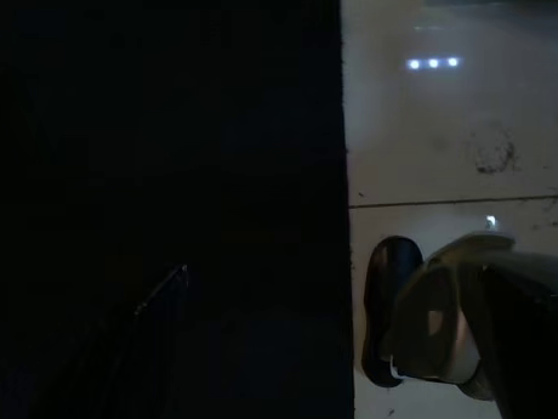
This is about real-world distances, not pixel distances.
- Distance from the point at (548, 95) to the point at (360, 80)?
- 23.5 centimetres
- What's the camera's distance to the point at (268, 299)?
- 62.6 centimetres
- At what distance from the camera does the point at (157, 159) appear?
- 61.8 centimetres
- How far does the camera sit from the point at (358, 135)?
- 60.8 centimetres
- Determine whether the point at (468, 204) is positioned at a distance of less than 80 centimetres from the camera.
- Yep
- Is the point at (360, 80) at less than 100 centimetres from the camera?
- Yep
